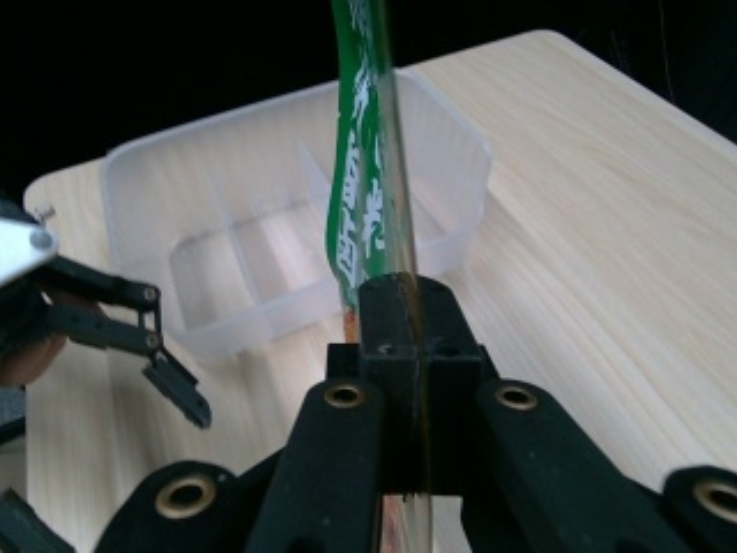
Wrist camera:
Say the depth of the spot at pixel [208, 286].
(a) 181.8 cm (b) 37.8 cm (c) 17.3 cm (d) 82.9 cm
b
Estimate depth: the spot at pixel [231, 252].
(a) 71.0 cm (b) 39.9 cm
b
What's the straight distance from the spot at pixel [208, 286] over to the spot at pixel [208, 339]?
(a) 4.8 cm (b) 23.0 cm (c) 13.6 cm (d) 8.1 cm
d
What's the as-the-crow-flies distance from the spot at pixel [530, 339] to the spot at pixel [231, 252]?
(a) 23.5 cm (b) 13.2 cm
a
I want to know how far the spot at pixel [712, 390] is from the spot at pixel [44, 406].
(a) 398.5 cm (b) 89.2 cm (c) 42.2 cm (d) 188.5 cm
c
